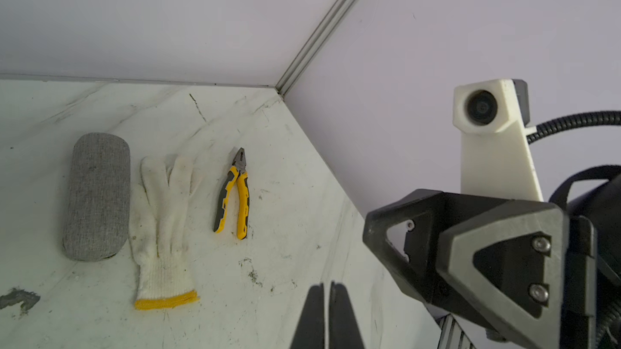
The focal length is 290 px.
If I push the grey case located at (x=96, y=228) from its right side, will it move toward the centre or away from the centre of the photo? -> away from the centre
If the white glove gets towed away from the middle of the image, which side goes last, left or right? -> right
